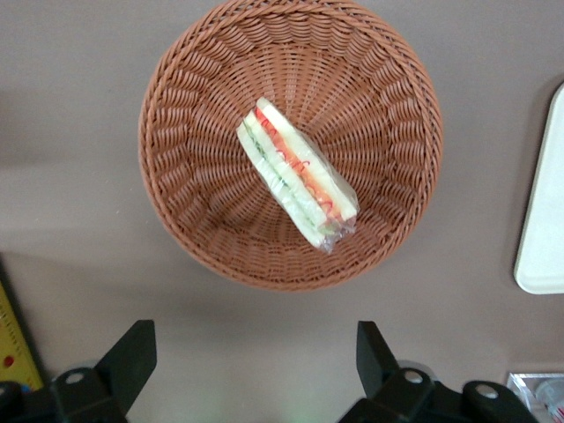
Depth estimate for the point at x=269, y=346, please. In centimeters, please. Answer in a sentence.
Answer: Its depth is about 49.0 centimetres.
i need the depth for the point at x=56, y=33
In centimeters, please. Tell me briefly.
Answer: Roughly 34.1 centimetres.
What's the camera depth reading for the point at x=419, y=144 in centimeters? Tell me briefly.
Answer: Maybe 32.7 centimetres.
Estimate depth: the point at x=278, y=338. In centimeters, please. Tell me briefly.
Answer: 48.4 centimetres from the camera.
